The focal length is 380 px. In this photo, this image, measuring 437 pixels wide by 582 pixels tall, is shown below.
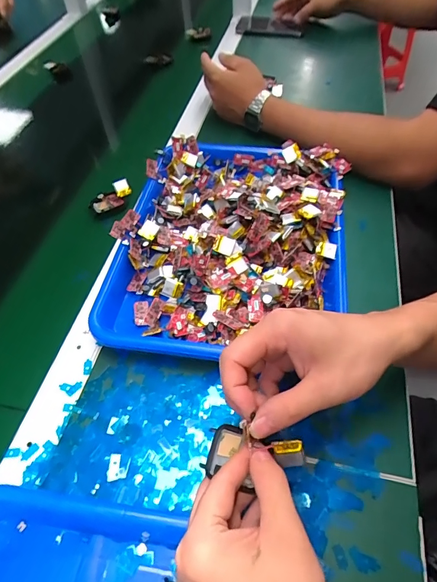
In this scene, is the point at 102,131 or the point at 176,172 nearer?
the point at 176,172

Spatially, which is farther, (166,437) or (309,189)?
(309,189)

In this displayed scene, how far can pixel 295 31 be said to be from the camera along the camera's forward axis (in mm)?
822

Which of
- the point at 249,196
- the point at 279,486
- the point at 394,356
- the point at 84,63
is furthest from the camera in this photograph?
the point at 84,63

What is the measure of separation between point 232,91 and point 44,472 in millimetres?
555

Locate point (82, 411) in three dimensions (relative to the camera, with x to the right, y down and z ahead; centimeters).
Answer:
(-12.5, 11.1, 35.3)

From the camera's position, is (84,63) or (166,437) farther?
(84,63)

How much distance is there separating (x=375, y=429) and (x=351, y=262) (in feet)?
0.728

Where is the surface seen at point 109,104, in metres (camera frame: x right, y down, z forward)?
(-0.345, -0.591, 1.218)

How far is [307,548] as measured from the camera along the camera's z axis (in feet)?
0.680

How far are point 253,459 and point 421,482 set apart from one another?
0.272 meters

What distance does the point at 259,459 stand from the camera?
0.249 metres

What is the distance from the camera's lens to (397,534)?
0.289 m

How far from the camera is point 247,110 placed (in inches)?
23.30

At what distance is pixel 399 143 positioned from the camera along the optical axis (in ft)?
1.565

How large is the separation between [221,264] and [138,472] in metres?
0.213

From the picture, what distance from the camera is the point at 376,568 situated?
27.7 centimetres

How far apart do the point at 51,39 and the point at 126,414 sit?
103.7cm

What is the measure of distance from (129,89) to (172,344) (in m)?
1.089

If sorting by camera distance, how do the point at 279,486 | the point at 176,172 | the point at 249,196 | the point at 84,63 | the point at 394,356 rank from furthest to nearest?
the point at 84,63 > the point at 176,172 > the point at 249,196 > the point at 394,356 > the point at 279,486

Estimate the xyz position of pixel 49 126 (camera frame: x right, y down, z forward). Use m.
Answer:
(-0.531, -0.518, 1.205)

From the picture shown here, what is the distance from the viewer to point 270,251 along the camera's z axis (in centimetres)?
42.2

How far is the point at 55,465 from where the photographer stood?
324mm
